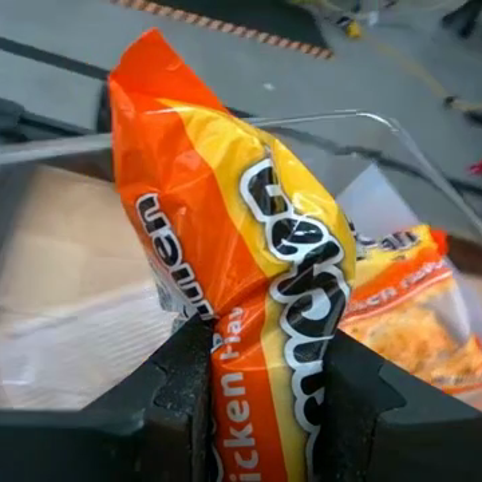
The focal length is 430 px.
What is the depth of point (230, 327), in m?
0.082
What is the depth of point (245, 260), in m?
0.083
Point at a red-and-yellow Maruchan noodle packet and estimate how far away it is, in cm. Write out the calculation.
Pixel: (391, 320)
Opposite edges: (368, 239), (457, 391)
Size in pixels = sqrt((457 - 368)**2 + (391 - 239)**2) = 176 px
True size ~ 8.3 cm
Distance = focal length * true size / size in pixels = 430 * 8.3 / 176 = 20.3 cm
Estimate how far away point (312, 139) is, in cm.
25.7
